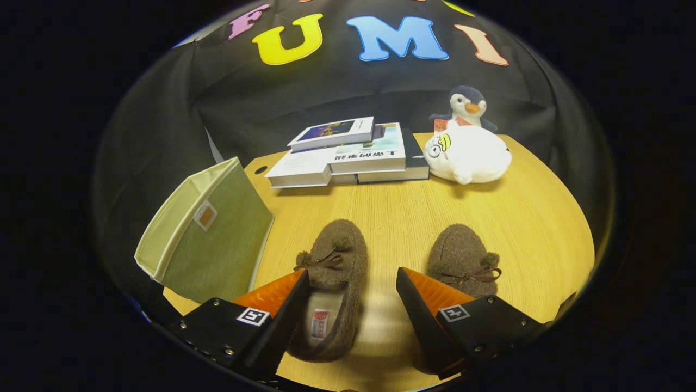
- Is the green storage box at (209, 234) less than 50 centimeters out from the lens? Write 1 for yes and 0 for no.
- 1
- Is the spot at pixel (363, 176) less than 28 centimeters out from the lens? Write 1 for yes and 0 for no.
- 0
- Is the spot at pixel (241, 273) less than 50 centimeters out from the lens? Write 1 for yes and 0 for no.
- 1
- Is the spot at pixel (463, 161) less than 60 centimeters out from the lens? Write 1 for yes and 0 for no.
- 1
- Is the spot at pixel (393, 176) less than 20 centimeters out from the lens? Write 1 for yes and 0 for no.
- 0
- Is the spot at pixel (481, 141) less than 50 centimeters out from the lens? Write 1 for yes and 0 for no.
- 1
